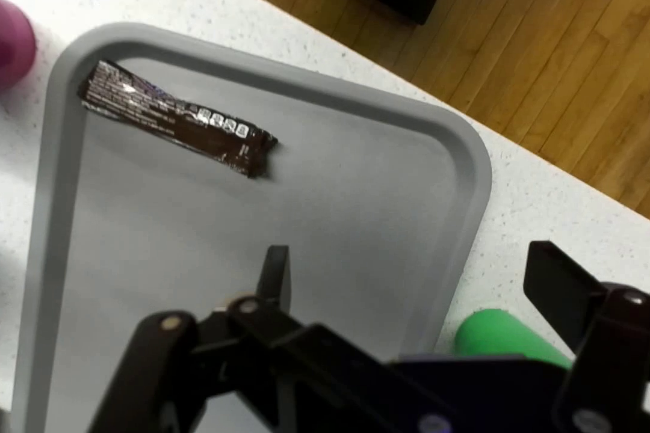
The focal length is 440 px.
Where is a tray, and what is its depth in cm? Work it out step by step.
Location: (156, 226)
Edges: (32, 223), (461, 272)
Size in pixels = √((461 − 32)² + (272 − 223)²) = 432 px
Physical size ≈ 31.0 cm
Depth = focal length × physical size / size in pixels = 440 × 31.0 / 432 = 31.6 cm
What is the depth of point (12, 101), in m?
0.295
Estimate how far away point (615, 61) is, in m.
1.090
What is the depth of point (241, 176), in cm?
31.5
